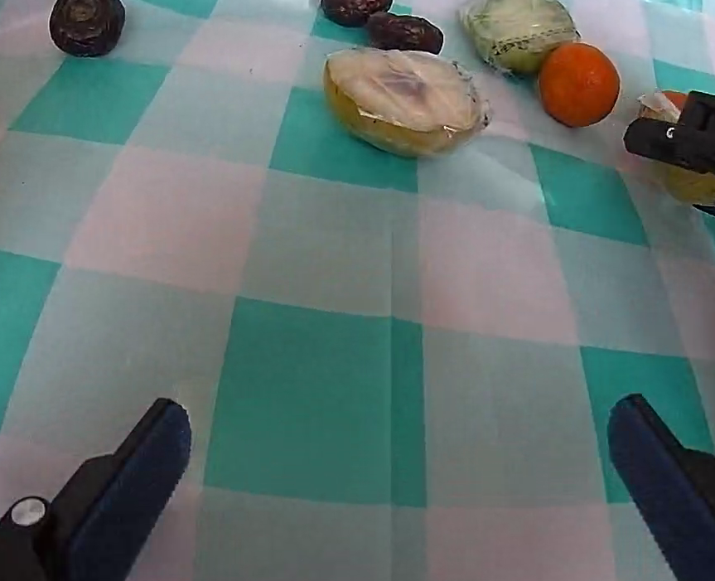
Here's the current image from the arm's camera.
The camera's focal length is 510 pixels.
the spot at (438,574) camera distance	11.1 centimetres
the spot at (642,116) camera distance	20.6 centimetres
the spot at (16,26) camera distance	19.0 centimetres
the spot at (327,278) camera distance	15.6 centimetres
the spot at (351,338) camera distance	14.6 centimetres
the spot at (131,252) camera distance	14.6 centimetres
